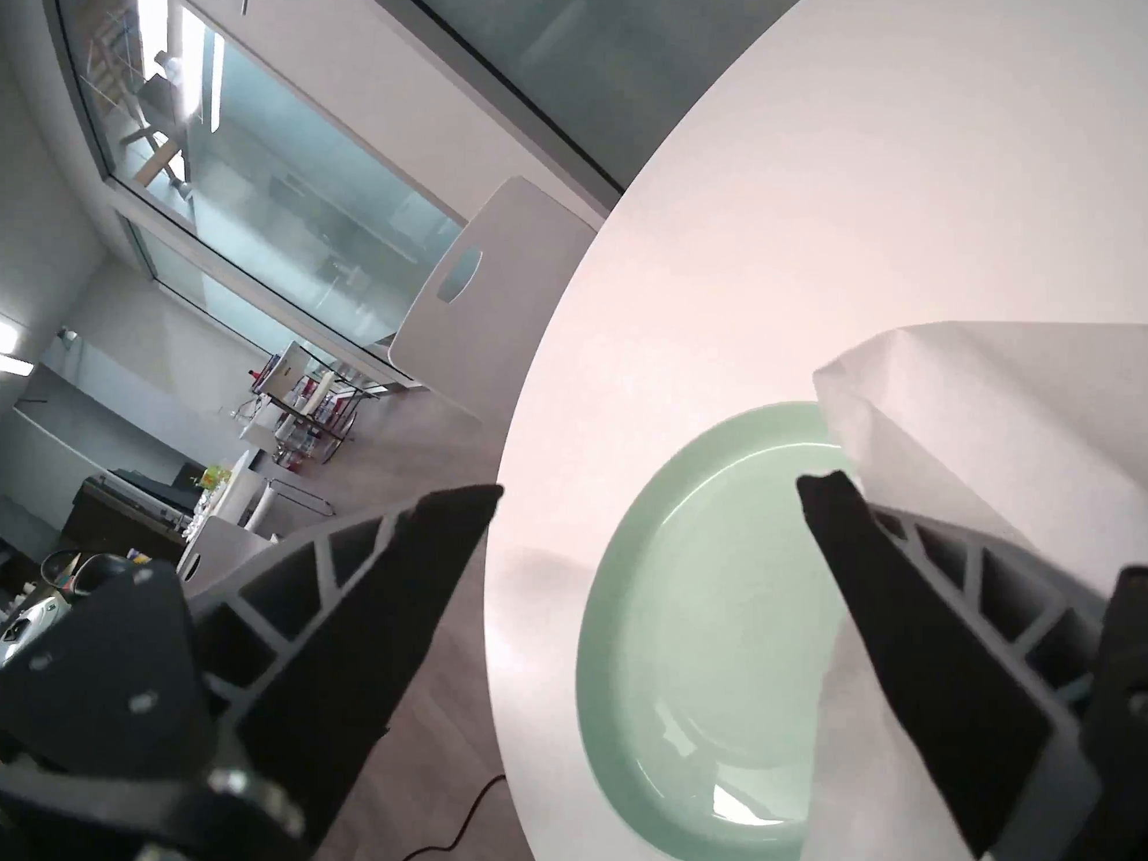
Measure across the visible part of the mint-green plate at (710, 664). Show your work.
Physical size ≈ 18.7 cm
Opposite edges: (671, 856), (750, 411)
Apparent size = √((750 - 671)² + (856 - 411)²) = 452 px
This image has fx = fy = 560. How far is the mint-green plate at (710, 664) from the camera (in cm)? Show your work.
Depth = focal length · physical size / apparent size = 560 · 18.7 / 452 = 23.2 cm
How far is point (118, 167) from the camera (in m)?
2.927
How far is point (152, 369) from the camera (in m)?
4.901
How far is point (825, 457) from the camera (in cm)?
24.9
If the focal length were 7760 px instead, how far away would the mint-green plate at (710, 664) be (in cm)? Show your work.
Depth = focal length · physical size / apparent size = 7760 · 18.7 / 452 = 321.0 cm
